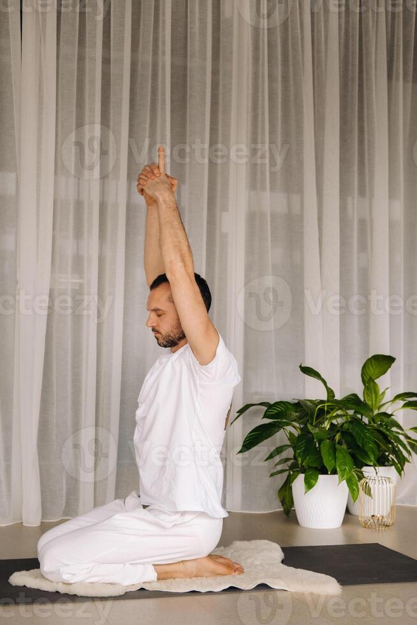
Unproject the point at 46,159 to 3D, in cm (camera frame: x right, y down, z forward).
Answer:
(-78, -73, 348)

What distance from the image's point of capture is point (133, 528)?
2240 millimetres

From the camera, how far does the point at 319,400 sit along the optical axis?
11.7 ft

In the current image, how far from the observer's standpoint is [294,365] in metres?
3.85

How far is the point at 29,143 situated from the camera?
3463mm

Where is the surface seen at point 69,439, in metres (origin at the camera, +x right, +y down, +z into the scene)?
(-0.67, 0.60, 3.47)

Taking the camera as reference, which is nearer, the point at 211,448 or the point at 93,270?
the point at 211,448

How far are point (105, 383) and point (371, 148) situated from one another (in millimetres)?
1969

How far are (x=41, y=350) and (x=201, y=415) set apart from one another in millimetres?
1320

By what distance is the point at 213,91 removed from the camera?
12.6 ft

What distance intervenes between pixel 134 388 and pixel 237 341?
574 millimetres

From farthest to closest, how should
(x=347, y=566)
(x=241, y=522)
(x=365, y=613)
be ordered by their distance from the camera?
(x=241, y=522) > (x=347, y=566) > (x=365, y=613)

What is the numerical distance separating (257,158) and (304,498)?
1748 mm

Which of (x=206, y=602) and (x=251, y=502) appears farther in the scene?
(x=251, y=502)

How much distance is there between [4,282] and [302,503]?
5.75ft

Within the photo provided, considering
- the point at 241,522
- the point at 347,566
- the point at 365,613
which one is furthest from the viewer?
the point at 241,522

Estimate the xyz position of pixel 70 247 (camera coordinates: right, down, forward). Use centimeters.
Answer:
(-67, -32, 351)

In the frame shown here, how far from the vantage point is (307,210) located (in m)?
3.86

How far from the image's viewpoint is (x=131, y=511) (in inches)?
91.3

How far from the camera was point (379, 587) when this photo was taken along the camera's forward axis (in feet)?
7.79

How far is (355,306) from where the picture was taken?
403 centimetres

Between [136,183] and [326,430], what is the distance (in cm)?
155

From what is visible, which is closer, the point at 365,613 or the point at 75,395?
the point at 365,613
